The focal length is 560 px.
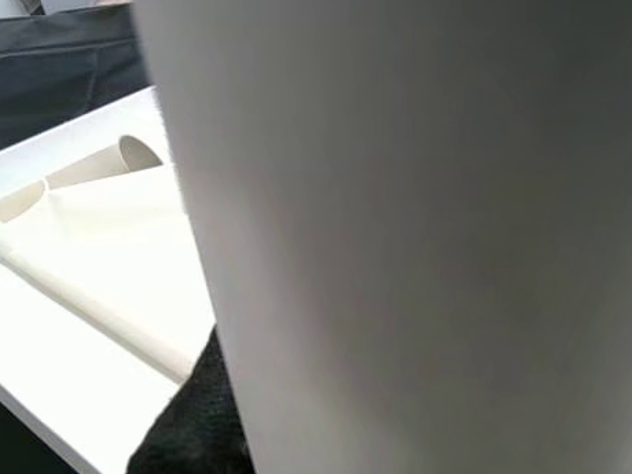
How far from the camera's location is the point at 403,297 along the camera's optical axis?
1.90 inches

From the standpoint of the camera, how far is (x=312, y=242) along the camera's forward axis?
0.048 m

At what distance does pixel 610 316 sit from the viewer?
0.155 ft

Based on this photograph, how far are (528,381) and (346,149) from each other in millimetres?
28

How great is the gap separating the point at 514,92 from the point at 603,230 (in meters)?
0.014

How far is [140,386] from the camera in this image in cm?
21.0

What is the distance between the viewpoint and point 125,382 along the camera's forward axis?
8.36 inches

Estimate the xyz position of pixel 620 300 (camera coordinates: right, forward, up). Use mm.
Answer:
(27, 47, -6)

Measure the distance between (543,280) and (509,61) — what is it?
0.018 m

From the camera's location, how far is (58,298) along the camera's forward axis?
24.7 cm

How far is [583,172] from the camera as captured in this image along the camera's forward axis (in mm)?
41

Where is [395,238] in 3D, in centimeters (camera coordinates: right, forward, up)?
(0.7, 4.6, 0.0)

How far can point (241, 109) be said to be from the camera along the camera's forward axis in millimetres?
46

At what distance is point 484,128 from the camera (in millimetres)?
41

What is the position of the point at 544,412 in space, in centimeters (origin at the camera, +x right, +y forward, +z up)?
(2.3, 5.3, -1.7)

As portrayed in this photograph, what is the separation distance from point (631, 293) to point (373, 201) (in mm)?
24
